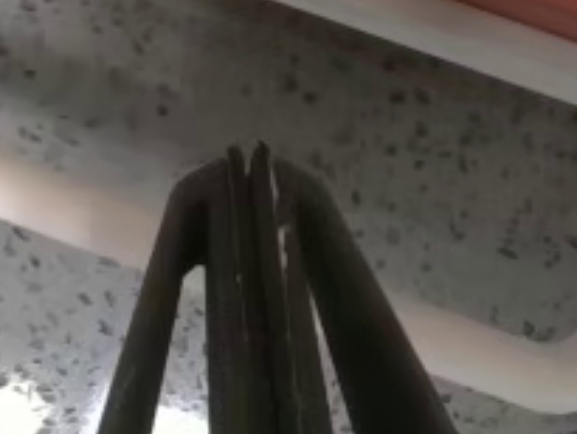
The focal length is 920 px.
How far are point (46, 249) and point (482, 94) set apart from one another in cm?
9.5

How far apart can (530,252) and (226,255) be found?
0.107 metres

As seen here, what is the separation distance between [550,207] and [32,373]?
113mm

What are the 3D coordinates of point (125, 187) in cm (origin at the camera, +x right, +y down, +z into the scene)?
(-3.4, -0.6, 18.8)

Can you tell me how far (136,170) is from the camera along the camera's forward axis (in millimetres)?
187

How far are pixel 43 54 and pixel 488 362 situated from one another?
0.105 metres

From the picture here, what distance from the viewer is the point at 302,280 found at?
10.2cm

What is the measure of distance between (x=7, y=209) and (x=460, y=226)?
0.094 metres

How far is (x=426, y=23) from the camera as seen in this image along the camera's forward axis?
131 millimetres

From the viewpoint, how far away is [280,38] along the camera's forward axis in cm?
18.6

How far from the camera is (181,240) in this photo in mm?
110

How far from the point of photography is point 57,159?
18.6cm

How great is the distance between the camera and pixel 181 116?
187 mm

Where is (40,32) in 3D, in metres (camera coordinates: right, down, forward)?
(-0.051, -0.038, 0.183)

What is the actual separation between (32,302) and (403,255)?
0.078 m

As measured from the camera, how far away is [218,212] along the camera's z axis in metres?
0.109

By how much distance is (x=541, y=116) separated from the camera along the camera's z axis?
190 millimetres

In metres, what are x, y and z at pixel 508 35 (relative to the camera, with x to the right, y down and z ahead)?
(0.030, -0.025, 0.131)
